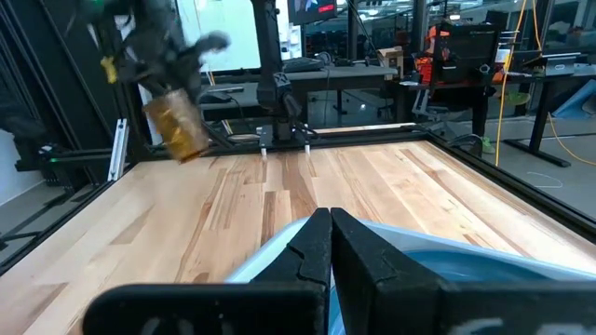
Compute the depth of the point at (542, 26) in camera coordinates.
about 279.7 cm
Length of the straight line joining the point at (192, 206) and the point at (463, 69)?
about 237.0 cm
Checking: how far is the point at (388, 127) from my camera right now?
about 86.4 cm
